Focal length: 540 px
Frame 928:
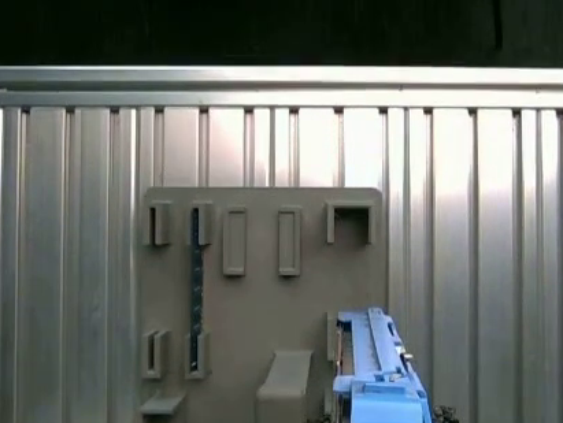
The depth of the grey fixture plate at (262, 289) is 0.466 meters.
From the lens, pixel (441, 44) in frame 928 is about 1.213 meters away.
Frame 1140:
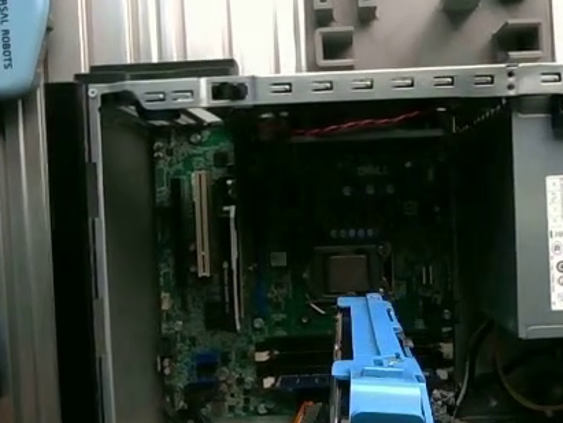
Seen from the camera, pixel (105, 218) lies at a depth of 0.313 meters.
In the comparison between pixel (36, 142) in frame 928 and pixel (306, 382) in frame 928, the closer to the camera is pixel (306, 382) in frame 928.
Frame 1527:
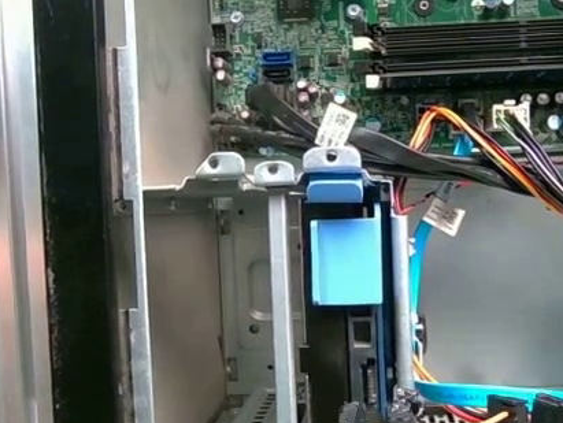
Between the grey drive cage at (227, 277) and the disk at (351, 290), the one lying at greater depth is the grey drive cage.
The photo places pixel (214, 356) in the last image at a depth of 0.300 meters.
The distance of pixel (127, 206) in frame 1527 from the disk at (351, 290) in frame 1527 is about 0.070 meters.
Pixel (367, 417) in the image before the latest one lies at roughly 0.122 meters from the camera.
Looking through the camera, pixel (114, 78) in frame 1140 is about 0.324 meters away.
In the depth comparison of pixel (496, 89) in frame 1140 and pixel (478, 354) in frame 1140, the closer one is pixel (496, 89) in frame 1140.
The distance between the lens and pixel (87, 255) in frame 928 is 0.493 meters.
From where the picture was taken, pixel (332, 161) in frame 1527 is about 0.162 meters away.
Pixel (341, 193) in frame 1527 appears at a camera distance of 0.159 meters.
